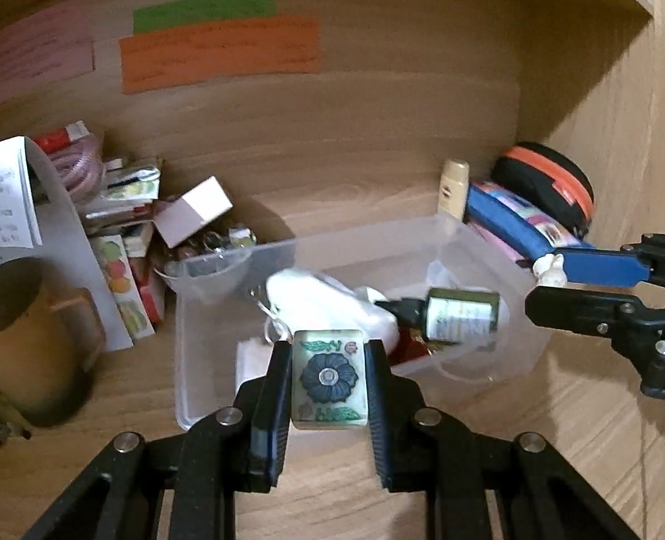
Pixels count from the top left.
Input: If you measured straight from the dark green bottle at (460,314) to the mahjong tile at (328,379) with a ruler, what would you get?
Output: About 13.2 centimetres.
Input: Report the point-to-point distance between point (105,118) and point (517,360).
Output: About 42.6 centimetres.
Input: 4 centimetres — is the mahjong tile at (328,379) closer than that to the camera?
Output: No.
Input: What is the direct line distance between point (415,352) and point (334,197)?
Output: About 23.3 centimetres.
